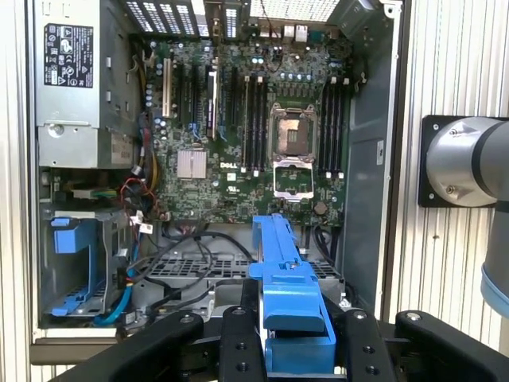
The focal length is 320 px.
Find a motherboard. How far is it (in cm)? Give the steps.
Pixel: (248, 115)
Edge pixels: (243, 222), (249, 41)
Apparent size = sqrt((249 - 243)**2 + (222 - 41)**2) = 181 px
Real size ~ 28.8 cm
Depth = focal length * real size / apparent size = 320 * 28.8 / 181 = 50.9 cm
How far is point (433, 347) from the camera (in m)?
0.10
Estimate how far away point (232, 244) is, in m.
0.54
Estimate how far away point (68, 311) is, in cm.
36.4
